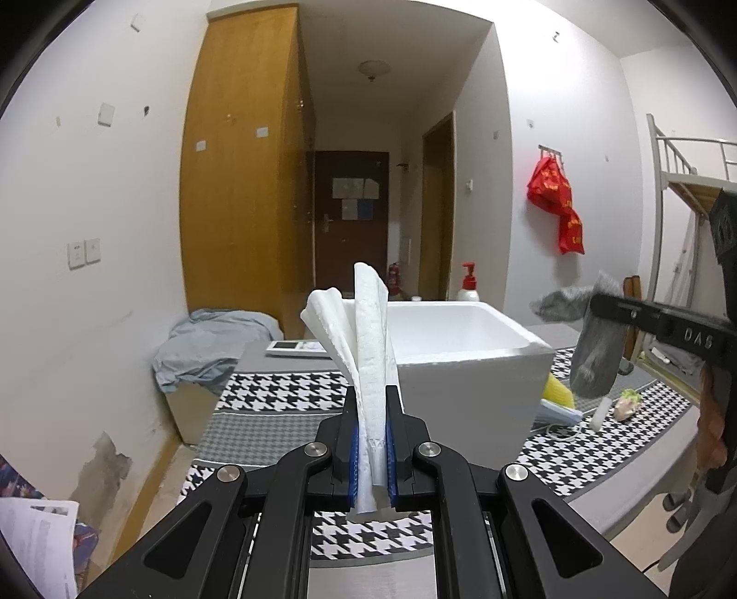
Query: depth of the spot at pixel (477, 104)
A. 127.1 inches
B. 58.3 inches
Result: B
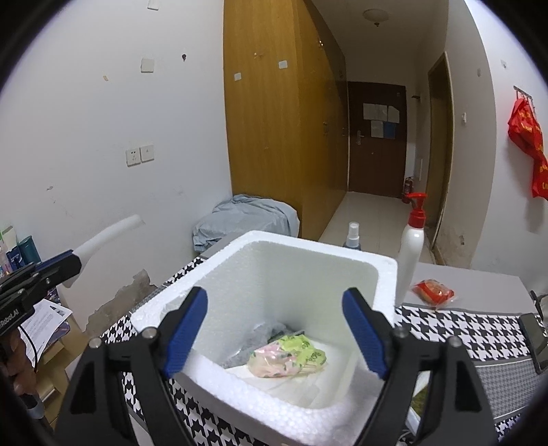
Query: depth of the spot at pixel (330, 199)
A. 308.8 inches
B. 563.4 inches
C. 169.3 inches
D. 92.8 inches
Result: D
